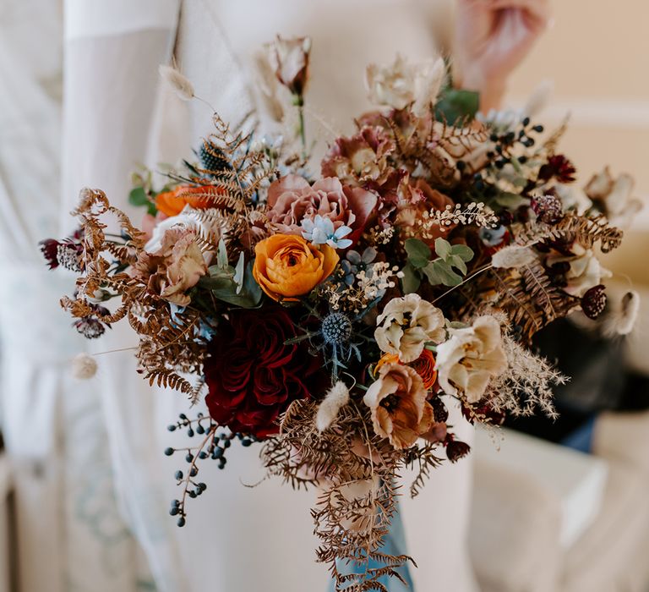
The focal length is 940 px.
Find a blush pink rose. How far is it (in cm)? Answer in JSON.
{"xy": [320, 202], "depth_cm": 67.8}
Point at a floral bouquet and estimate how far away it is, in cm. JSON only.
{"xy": [351, 288], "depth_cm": 67.3}
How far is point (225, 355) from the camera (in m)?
0.690
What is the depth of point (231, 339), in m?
0.704
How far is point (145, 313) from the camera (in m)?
0.665
